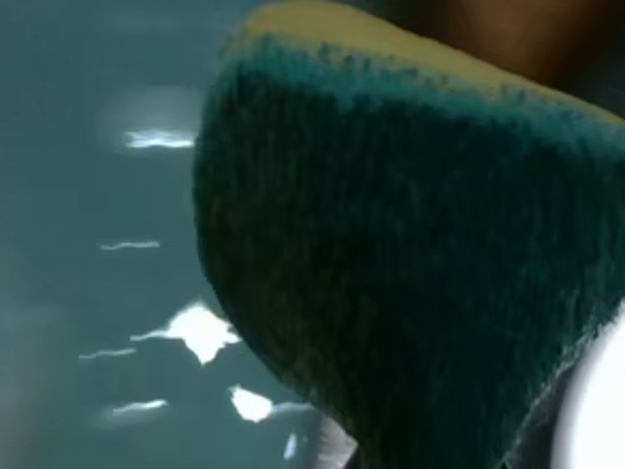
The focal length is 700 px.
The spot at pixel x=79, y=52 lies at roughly twenty centimetres from the camera.
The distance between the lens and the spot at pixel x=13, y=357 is twenty-two centimetres.
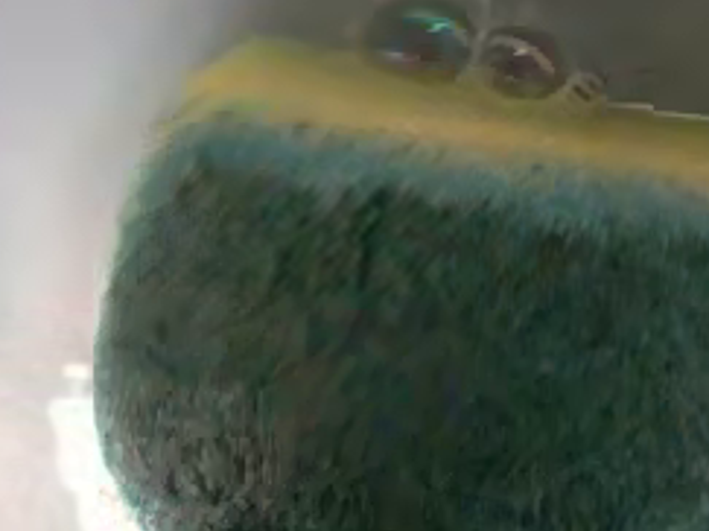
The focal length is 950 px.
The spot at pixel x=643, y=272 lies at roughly seven centimetres from the camera.
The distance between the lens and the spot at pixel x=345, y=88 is eight centimetres.
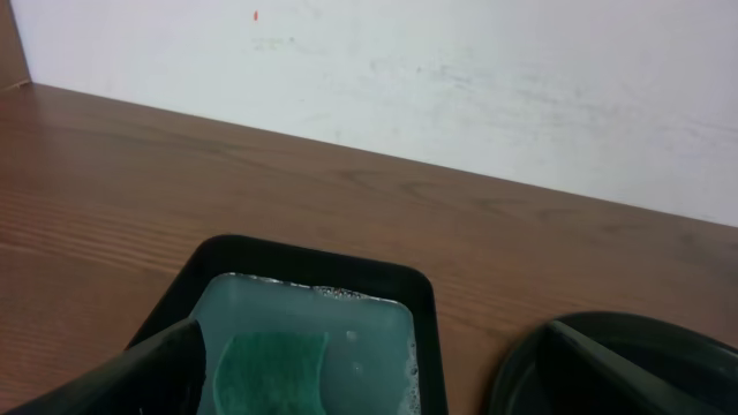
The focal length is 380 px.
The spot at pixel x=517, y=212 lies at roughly fifty-three centimetres from the camera.
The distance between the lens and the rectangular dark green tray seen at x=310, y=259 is thirty-two centimetres.
